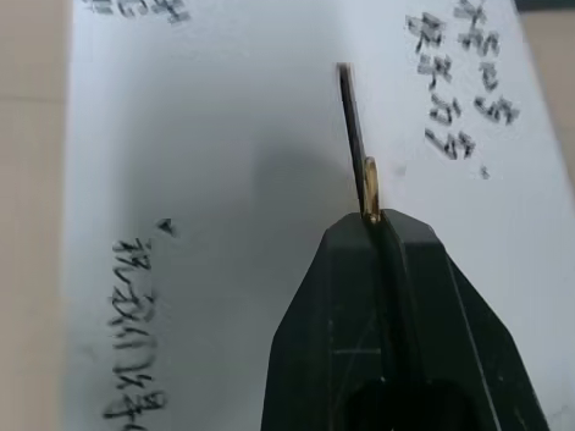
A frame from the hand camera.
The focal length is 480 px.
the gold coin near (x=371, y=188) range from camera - 11.1 cm
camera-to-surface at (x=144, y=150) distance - 10.8 cm
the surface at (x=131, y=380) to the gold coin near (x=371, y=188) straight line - 6.3 cm
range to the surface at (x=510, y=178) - 12.4 cm
